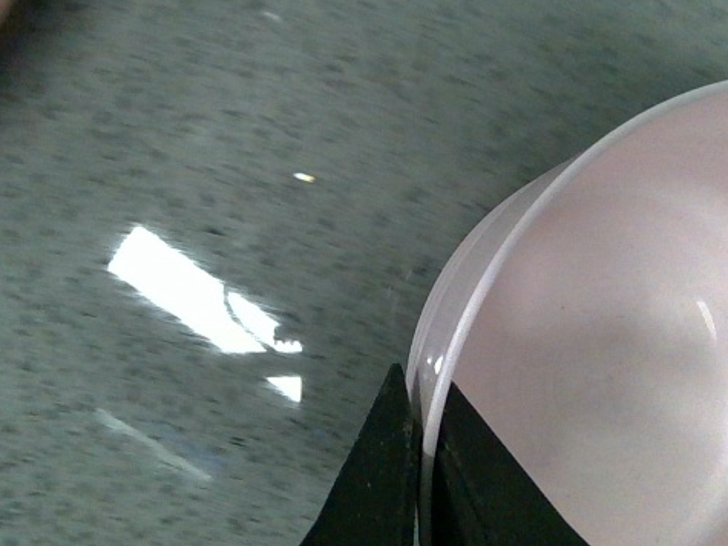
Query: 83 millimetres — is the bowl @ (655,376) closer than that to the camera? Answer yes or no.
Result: no
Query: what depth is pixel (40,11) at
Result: approx. 140 millimetres
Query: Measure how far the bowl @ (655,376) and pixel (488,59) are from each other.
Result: approx. 85 millimetres
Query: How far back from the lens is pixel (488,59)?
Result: approx. 143 millimetres
